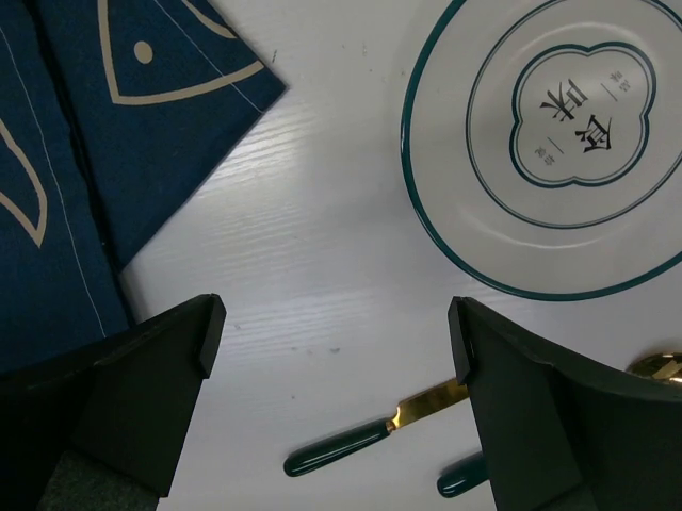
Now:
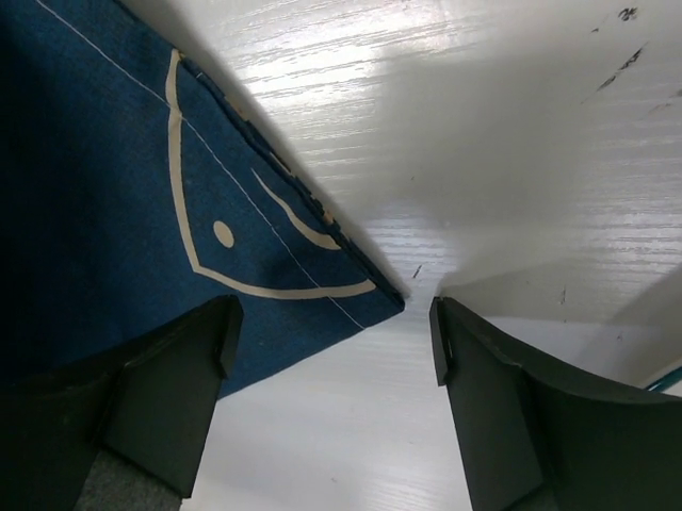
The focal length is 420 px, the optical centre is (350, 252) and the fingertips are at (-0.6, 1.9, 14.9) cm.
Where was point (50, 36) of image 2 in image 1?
out of view
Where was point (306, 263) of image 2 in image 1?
[212, 55]
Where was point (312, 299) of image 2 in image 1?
[218, 89]
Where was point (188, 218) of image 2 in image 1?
[111, 48]
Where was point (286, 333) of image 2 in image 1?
[197, 131]
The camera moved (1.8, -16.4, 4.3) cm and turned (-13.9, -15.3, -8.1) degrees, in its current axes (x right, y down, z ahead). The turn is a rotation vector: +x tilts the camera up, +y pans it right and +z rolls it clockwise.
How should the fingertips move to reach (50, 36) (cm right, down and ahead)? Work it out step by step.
In image 1: out of view, so can't triangulate
Depth ≈ 14.2 cm
Right of the camera ≈ -10.3 cm
Down from the camera ≈ -7.4 cm
Offset = (right, down, depth) − fingertips = (-10.3, -7.4, 14.2) − (-0.6, 1.9, 14.9) = (-9.7, -9.3, -0.7) cm
Would the fingertips close on that exact spot? no
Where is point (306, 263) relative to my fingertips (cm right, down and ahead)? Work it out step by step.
In image 1: (212, 55)
Lens distortion: small
With the camera's turn undone = (212, 55) rotated by (13.9, 15.3, 8.1) degrees = (356, -88)
Parallax in y = -88 − 263 = -351 px
Pixels from centre = -88 − 252 = -340 px
Depth = (focal length × move down − pixels from centre × move ahead) / parallax = (420 × (-16.4) − (-340) × 4.3) / (-351) = (-6888 − (-1462)) / (-351) = -5426 / (-351) = 15.5 cm
Right of the camera = (x − centre x) × depth / focal length = (306 − 350) × 15.5 / 420 = -1.6 cm
Down from the camera = (y − centre y) × depth / focal length = (263 − 252) × 15.5 / 420 = 0.4 cm
Offset = (right, down, depth) − fingertips = (-1.6, 0.4, 15.5) − (-0.6, 1.9, 14.9) = (-1.0, -1.5, 0.6) cm
Would the fingertips close on that exact spot? no
